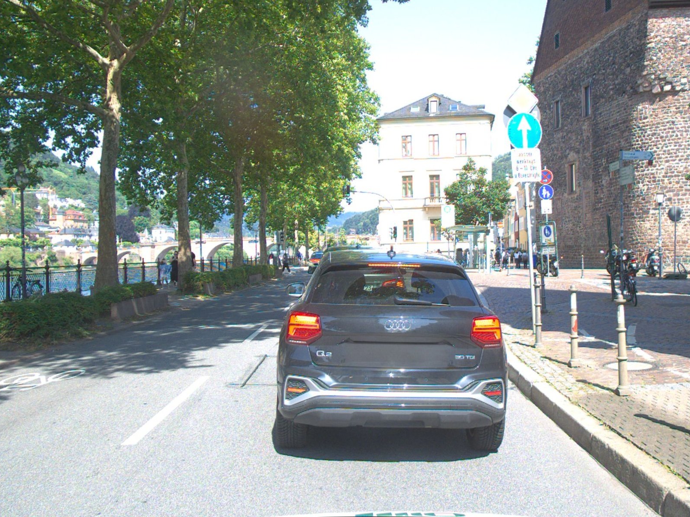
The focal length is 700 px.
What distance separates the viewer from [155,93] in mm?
22508

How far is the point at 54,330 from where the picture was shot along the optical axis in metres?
13.3

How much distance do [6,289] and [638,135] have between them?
111ft

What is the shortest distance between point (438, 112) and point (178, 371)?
205 ft

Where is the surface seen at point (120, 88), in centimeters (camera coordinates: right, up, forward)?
(-604, 439, 1906)

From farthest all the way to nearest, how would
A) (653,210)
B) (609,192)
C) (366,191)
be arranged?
(366,191), (609,192), (653,210)

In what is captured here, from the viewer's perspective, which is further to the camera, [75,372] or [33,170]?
[33,170]

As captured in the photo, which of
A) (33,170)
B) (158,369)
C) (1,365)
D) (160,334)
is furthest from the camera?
(33,170)

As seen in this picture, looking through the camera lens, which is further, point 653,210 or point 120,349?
point 653,210

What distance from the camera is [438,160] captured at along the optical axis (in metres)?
68.3

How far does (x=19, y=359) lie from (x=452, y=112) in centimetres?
6113

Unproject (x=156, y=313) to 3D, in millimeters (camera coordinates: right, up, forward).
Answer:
(-5152, -1433, 19336)

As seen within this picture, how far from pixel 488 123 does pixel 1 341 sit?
199ft

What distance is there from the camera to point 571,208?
4828 cm

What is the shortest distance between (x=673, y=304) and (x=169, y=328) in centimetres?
1144

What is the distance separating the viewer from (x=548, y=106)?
172 feet

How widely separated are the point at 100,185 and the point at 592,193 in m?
34.7

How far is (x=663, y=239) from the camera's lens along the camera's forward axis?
3845 centimetres

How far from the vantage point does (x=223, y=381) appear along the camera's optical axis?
318 inches

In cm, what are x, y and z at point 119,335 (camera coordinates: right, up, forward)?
(-463, -150, 1449)

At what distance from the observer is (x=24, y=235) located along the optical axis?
65.8 ft

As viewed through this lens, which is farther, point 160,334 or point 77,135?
point 77,135

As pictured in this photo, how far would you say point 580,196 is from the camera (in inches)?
1839
